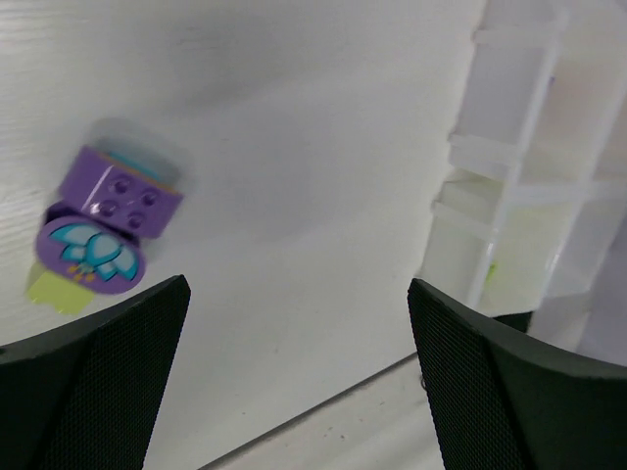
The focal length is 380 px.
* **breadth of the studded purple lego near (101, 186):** 3 cm
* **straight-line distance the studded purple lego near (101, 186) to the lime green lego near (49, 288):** 7 cm
